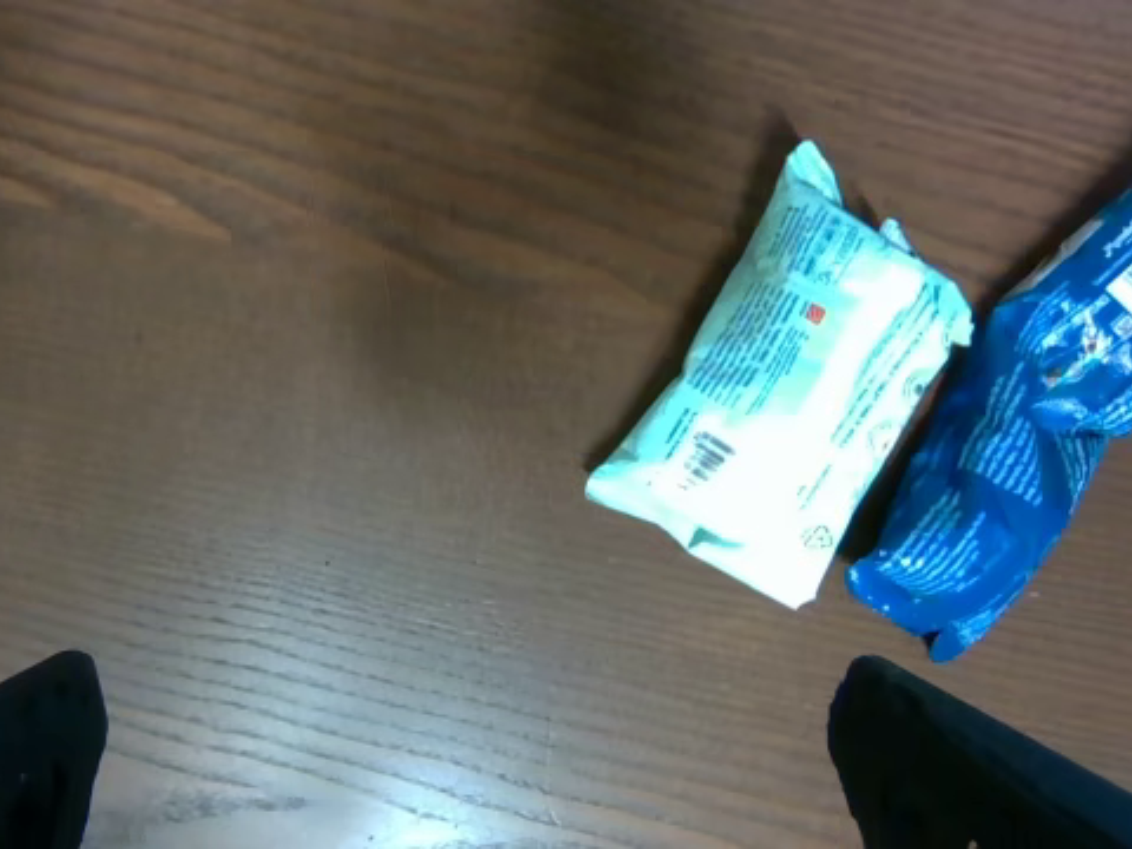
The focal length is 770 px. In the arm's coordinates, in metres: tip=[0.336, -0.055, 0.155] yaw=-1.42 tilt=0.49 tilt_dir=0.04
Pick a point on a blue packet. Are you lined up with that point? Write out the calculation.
Blue packet: at (1100, 326)
Spot straight below the gripper: (430, 541)
Offset right in the image ~ 0.213 m
Offset up in the image ~ 0.074 m
Image right, in the arm's axes = (cos(yaw), sin(yaw)) = (cos(-1.42), sin(-1.42)) = (0.150, -0.989)
Image up, in the arm's axes = (-sin(yaw), cos(yaw)) = (0.989, 0.150)
Move = offset right * image right + offset up * image up = 0.213 * (0.150, -0.989) + 0.074 * (0.989, 0.150) = (0.105, -0.200) m
New position = tip + move = (0.336, -0.055) + (0.105, -0.200) = (0.441, -0.255) m
Length of the move = sqrt(0.105**2 + (-0.200)**2) = 0.226 m
Lined up (within 0.02 m)? 0.226 >= 0.02, so no
